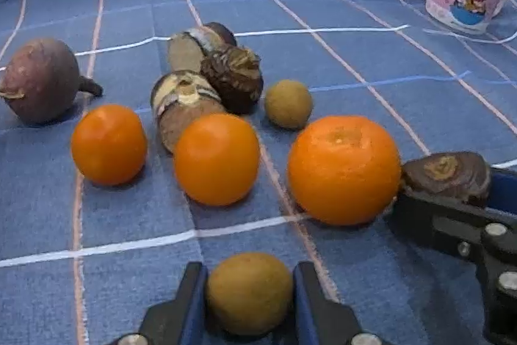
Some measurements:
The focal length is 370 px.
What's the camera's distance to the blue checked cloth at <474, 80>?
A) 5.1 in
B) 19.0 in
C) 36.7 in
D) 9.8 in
D)
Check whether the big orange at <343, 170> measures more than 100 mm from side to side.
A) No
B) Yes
A)
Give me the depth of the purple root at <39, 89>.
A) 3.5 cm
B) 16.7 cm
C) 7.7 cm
B)
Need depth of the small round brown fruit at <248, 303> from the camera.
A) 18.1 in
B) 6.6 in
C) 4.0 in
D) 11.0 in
C)
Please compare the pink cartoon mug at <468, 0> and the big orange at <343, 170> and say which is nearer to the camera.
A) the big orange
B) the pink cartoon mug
A)
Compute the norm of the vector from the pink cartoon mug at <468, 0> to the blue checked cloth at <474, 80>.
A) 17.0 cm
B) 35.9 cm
A)
